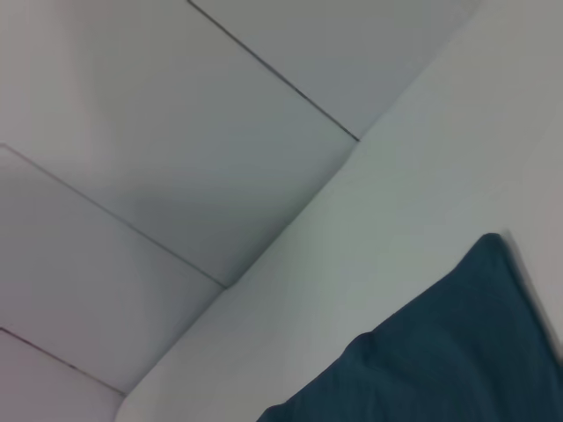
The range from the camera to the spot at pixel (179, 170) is 91.9 centimetres.
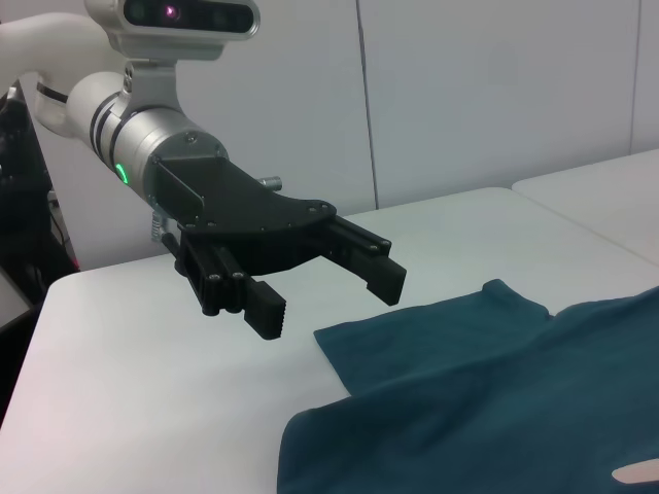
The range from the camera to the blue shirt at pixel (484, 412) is 42.6 centimetres.
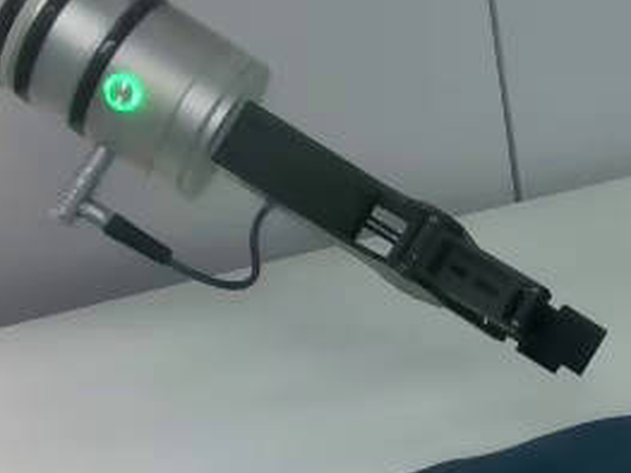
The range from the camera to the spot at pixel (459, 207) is 87.4 centimetres.
